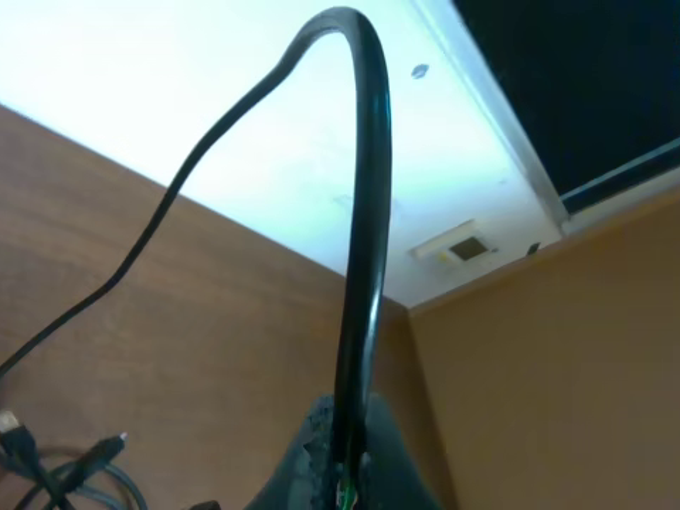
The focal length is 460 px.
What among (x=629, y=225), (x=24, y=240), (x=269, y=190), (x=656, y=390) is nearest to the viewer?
(x=24, y=240)

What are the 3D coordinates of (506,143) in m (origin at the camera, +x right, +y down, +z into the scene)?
(0.236, -0.157, 0.642)

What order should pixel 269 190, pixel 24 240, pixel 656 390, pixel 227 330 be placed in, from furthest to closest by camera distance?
1. pixel 656 390
2. pixel 269 190
3. pixel 227 330
4. pixel 24 240

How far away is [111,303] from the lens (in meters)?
0.47

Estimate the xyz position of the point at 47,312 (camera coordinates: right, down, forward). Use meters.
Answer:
(-0.256, 0.050, 0.410)

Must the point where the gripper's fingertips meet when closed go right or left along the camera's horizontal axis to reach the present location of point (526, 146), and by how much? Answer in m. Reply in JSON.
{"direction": "right", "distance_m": 0.271}

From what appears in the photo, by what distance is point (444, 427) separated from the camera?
91.6cm

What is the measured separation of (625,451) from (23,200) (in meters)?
0.89

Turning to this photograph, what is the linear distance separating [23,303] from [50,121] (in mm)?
204

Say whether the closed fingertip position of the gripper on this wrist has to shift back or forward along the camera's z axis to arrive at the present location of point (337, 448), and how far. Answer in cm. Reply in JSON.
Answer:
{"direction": "back", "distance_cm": 2.4}

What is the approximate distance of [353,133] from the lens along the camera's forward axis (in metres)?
0.57

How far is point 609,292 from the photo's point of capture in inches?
32.20

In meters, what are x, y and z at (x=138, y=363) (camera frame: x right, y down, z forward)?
(-0.198, 0.107, 0.458)

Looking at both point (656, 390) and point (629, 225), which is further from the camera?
point (629, 225)

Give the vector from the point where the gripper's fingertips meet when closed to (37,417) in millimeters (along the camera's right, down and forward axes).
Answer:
(-240, 93, 271)

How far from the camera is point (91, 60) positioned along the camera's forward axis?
1.429 feet

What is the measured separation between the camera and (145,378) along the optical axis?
1.498 feet

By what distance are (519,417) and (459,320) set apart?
0.738 ft

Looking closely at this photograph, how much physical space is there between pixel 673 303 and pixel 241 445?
2.388 feet

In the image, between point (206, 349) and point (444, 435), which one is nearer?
point (206, 349)

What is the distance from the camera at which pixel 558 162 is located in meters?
0.73

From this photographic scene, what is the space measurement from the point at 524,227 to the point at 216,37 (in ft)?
2.08

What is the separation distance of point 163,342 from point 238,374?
106 millimetres

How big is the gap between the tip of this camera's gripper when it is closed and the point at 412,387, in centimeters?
87.2

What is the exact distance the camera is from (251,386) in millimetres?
570

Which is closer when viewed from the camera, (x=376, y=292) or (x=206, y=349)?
(x=376, y=292)

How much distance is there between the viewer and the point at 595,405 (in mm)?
768
